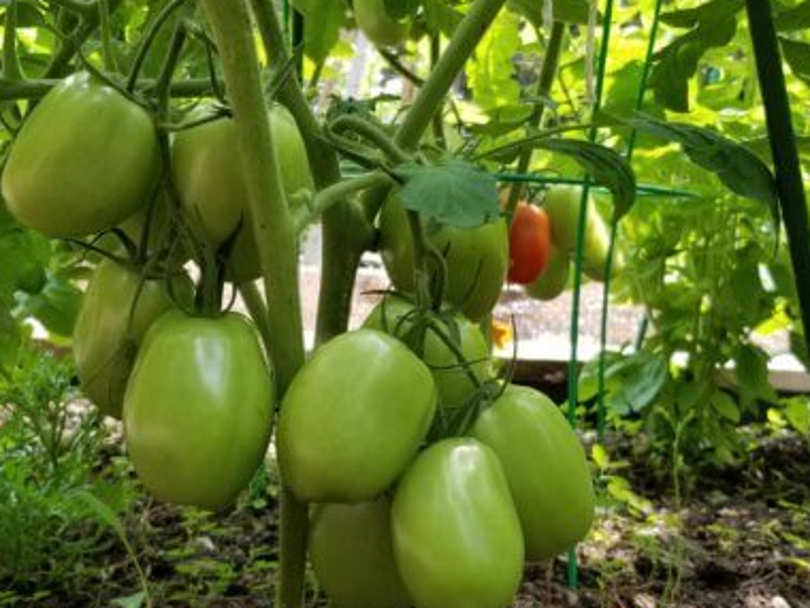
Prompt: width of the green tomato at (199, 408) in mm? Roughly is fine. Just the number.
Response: 53

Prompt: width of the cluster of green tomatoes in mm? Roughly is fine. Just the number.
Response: 242

